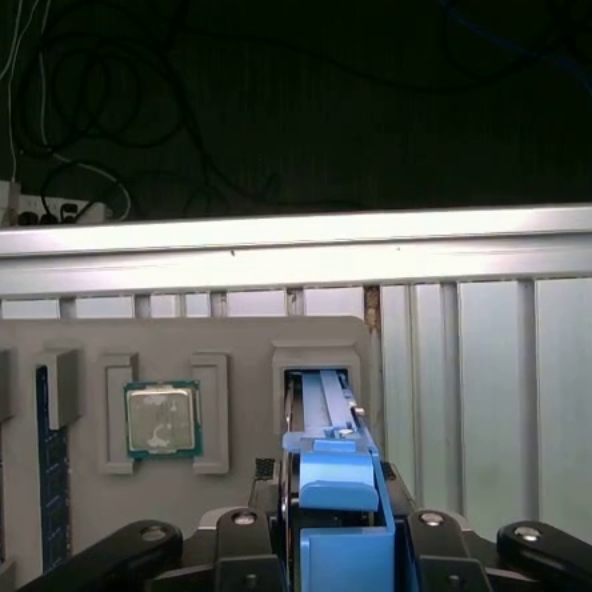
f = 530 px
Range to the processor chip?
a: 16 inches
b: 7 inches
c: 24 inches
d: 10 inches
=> d
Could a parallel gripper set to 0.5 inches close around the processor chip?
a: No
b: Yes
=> a
